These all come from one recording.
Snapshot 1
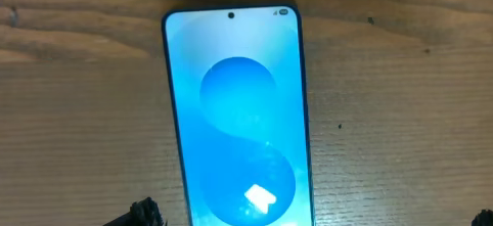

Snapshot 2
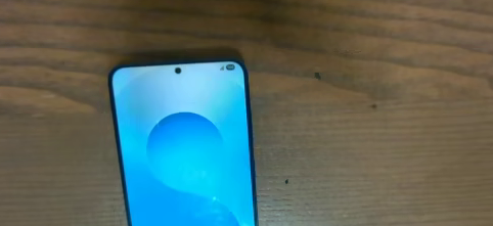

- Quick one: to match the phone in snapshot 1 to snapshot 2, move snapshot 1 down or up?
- Down
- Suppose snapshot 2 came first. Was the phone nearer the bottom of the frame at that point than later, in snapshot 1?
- Yes
